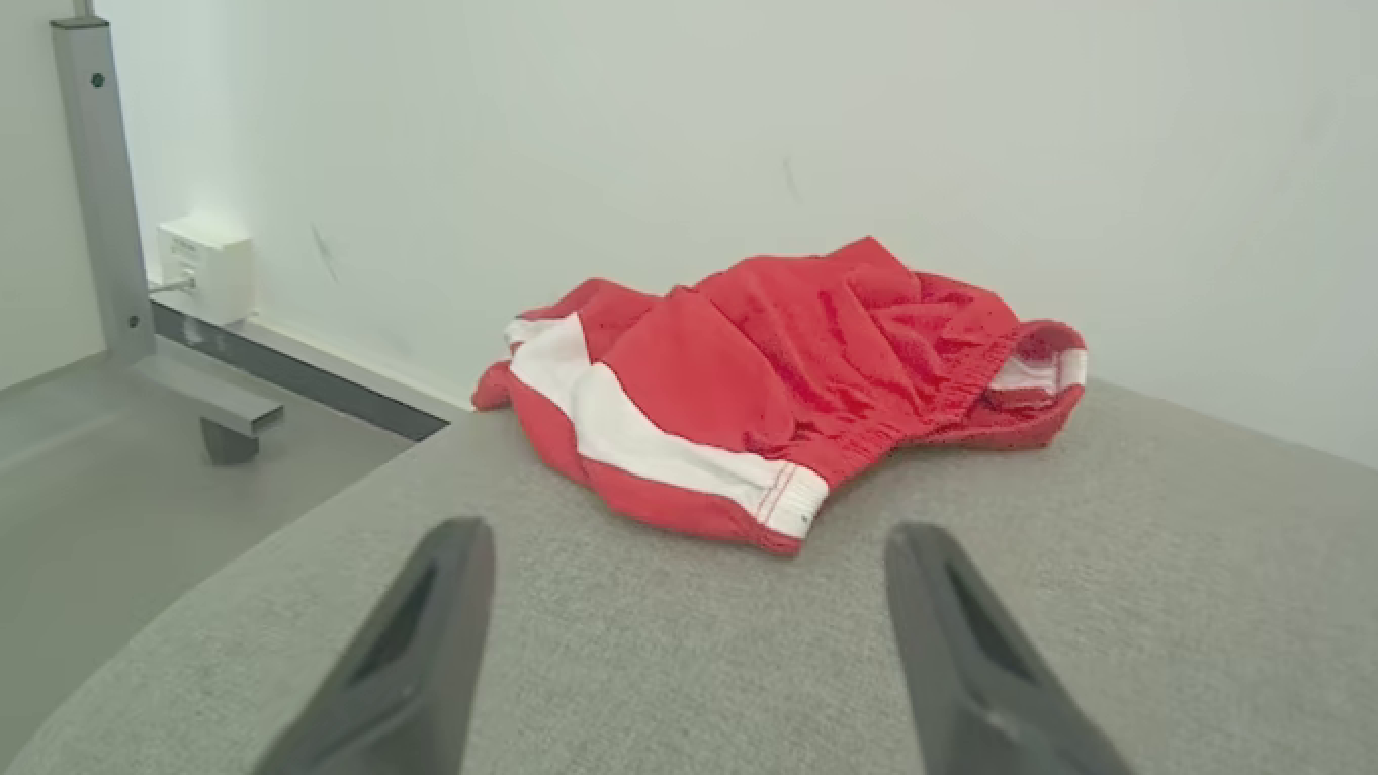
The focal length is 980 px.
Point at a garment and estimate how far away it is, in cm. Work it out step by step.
Position in the image: (780, 379)
Endpoints: (529, 442), (1087, 355)
Apparent size = sqrt((1087 - 529)^2 + (442 - 355)^2) = 565 px
Physical size ≈ 24.2 cm
Distance from the camera = focal length * physical size / apparent size = 980 * 24.2 / 565 = 42.0 cm
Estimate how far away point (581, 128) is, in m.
0.784
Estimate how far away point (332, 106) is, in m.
0.877
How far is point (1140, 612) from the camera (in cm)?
32.8
